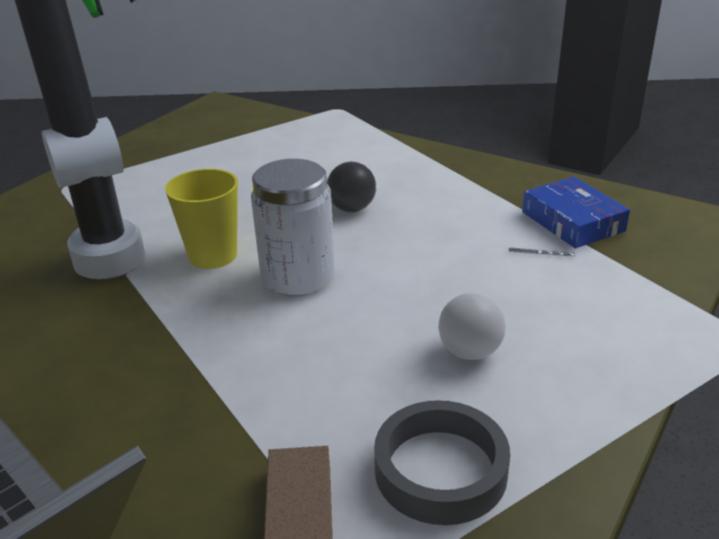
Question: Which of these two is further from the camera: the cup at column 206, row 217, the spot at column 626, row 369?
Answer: The cup at column 206, row 217

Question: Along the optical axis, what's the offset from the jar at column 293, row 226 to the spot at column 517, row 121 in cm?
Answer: 206.0cm

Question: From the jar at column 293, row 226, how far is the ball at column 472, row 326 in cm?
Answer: 18.7cm

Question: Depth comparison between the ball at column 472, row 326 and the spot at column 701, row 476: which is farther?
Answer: The spot at column 701, row 476

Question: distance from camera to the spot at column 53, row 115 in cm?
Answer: 71.1cm

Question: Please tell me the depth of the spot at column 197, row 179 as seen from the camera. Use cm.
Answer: 80.0cm

